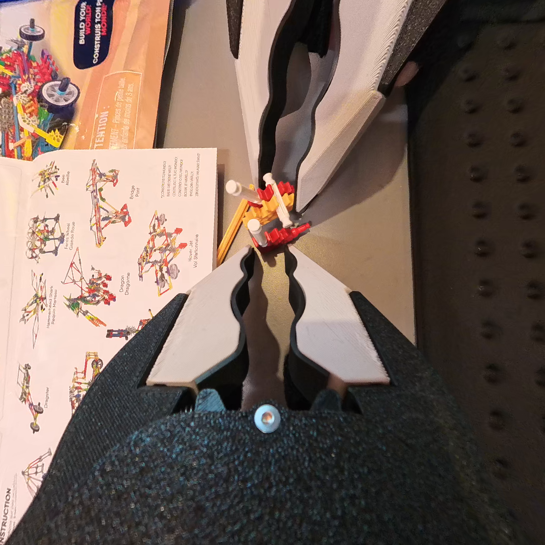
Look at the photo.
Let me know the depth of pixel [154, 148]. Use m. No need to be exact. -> 0.16
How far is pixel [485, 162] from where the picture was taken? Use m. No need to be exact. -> 0.13
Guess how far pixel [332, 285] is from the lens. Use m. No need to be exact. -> 0.10
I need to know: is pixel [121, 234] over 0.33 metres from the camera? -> no
